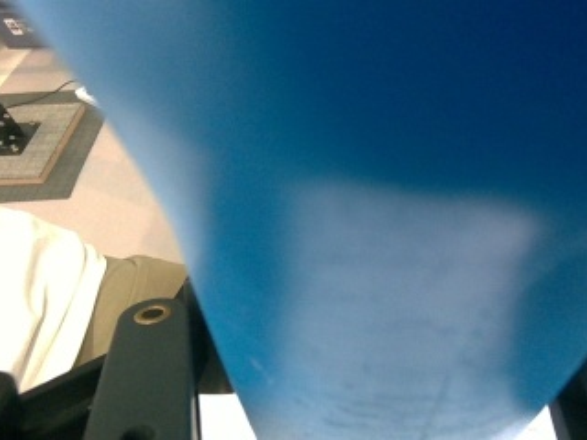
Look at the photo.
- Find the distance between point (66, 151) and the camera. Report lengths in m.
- 1.464 metres
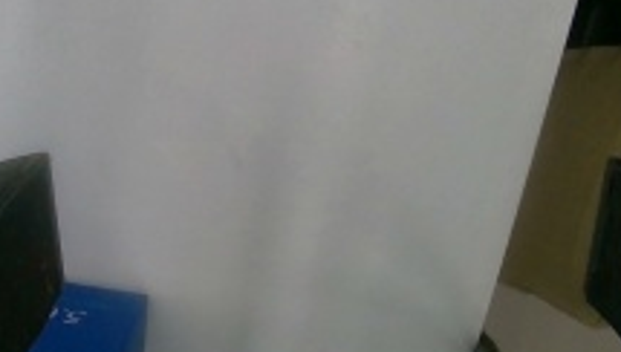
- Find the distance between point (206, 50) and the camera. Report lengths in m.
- 0.235 metres
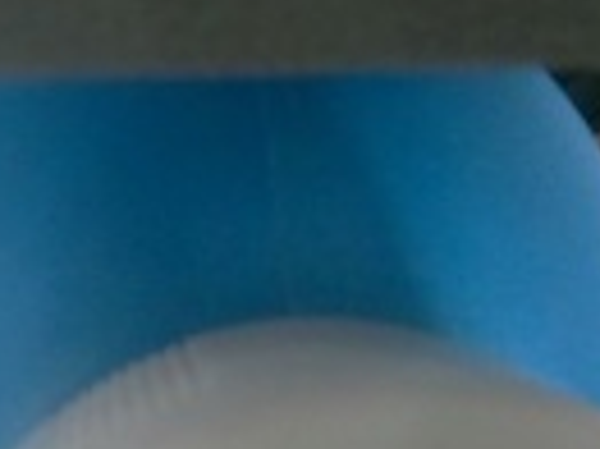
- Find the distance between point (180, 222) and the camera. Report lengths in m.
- 0.075 metres
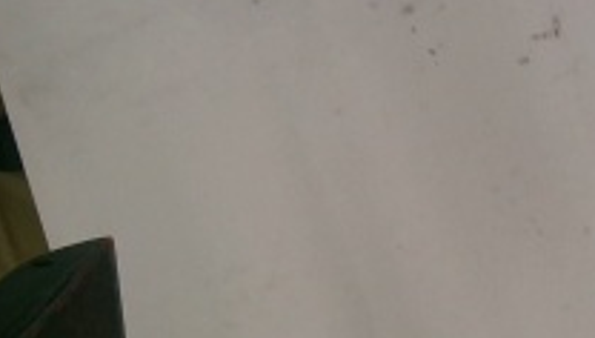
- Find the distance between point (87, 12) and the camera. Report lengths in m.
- 0.298 metres
